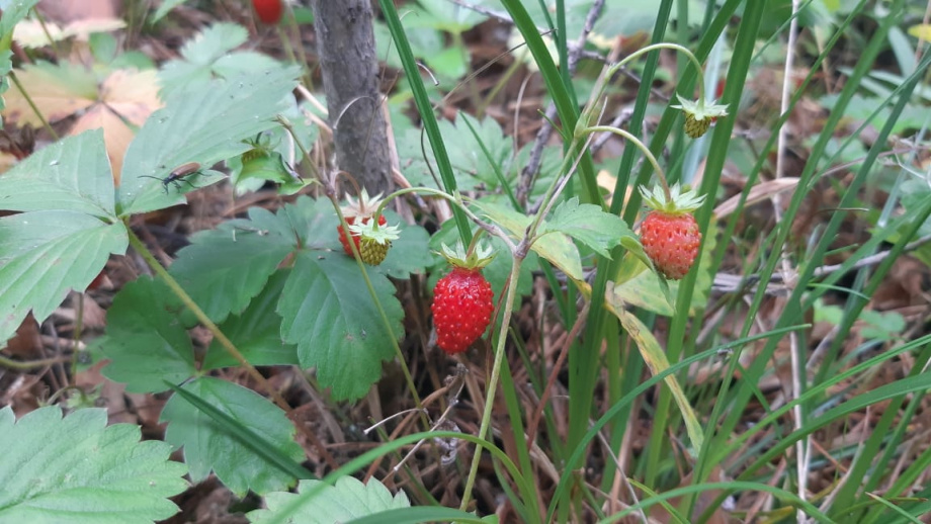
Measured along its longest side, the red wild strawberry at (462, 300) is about 0.7 inches.
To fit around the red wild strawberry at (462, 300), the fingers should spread 0.4 inches.
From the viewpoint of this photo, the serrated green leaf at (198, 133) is 6.4 inches away.
